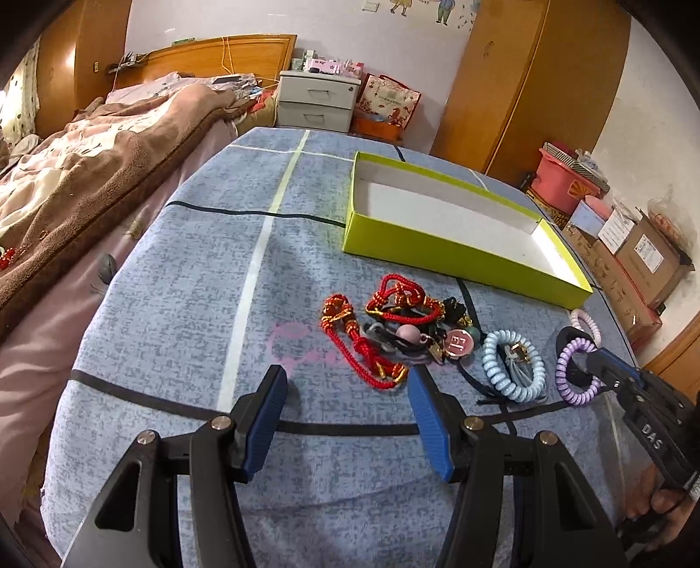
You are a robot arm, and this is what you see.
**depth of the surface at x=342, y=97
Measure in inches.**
From the lens, the surface at x=342, y=97 is about 40.6 inches away.

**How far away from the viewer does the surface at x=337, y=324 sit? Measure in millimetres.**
In camera coordinates, the surface at x=337, y=324 has a depth of 154 millimetres.

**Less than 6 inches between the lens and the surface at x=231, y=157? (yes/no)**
no

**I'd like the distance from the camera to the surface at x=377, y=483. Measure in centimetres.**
The z-distance from the camera to the surface at x=377, y=483 is 9.7 centimetres.

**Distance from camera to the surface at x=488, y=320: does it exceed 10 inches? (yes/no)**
no

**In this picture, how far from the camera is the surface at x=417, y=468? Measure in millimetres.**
The camera sees the surface at x=417, y=468 at a depth of 104 millimetres.

